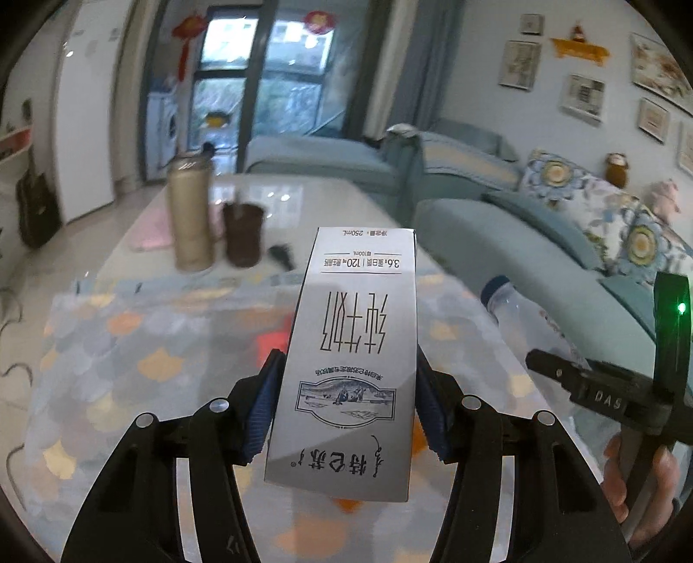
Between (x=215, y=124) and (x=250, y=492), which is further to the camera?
(x=215, y=124)

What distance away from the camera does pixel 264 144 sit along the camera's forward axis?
117.8 cm

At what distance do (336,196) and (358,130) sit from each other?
165.7 cm

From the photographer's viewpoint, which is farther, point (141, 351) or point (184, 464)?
point (141, 351)

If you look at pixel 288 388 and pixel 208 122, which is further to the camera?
pixel 208 122

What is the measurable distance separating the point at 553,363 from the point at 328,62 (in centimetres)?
298.5

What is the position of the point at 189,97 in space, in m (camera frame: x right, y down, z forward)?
(-1.914, -2.317, 2.213)

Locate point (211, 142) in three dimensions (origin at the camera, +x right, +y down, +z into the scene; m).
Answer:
(-1.609, -1.718, 2.546)

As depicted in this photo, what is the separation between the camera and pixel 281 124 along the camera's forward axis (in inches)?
93.60

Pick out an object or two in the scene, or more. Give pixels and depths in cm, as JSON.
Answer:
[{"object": "tall beige tumbler", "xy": [189, 217], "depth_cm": 31.9}, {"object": "dark brown cup", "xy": [243, 234], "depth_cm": 38.0}, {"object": "white milk carton", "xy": [355, 347], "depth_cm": 10.7}]

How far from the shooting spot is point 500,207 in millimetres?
1030

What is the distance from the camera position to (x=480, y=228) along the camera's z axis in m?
0.794

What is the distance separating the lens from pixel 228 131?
99.04 inches

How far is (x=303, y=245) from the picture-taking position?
0.509 m

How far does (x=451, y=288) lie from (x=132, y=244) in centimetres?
63.2

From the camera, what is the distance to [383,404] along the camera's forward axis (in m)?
0.094

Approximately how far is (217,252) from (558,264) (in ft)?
3.077

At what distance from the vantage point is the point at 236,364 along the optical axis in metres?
0.266
